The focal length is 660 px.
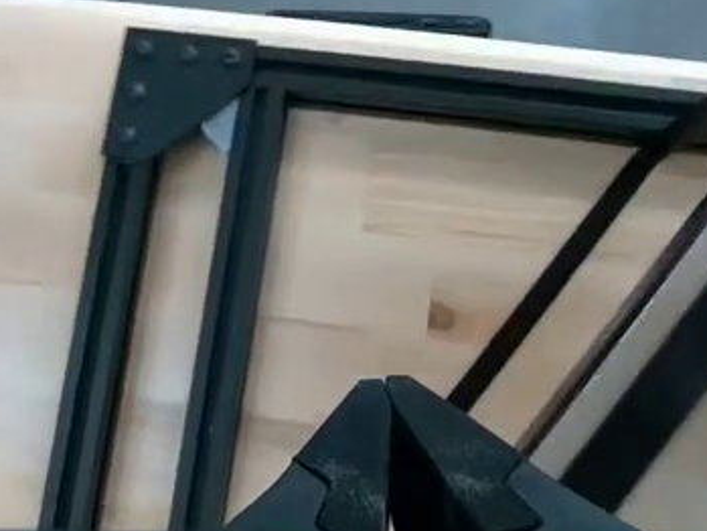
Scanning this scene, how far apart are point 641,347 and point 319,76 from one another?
0.652 ft

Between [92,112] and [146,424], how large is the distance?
0.492 feet

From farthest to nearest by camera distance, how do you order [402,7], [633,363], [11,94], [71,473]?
[402,7] → [11,94] → [71,473] → [633,363]

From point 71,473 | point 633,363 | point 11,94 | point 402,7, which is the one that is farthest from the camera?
point 402,7

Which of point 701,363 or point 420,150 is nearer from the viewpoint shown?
point 701,363

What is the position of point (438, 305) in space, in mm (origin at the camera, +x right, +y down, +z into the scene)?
(38, 18, 297)

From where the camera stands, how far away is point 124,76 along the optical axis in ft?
0.96

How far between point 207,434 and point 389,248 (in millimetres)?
116

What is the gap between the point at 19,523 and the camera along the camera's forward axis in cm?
28.3

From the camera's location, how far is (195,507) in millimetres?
274

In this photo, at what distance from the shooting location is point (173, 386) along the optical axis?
292 mm

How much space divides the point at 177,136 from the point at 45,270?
91 millimetres

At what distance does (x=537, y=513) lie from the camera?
0.06m

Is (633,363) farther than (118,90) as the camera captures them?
No

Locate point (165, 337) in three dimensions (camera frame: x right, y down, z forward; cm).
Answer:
(-8.7, 3.3, 29.6)

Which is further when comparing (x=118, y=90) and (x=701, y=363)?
(x=118, y=90)

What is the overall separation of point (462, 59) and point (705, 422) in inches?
7.53

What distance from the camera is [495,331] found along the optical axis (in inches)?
11.60

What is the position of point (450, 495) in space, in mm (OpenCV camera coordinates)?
(10, 24, 68)

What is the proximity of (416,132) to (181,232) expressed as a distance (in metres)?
0.12

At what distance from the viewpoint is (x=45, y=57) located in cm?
31.7

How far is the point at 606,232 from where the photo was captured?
0.30 metres

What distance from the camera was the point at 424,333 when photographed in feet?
0.97
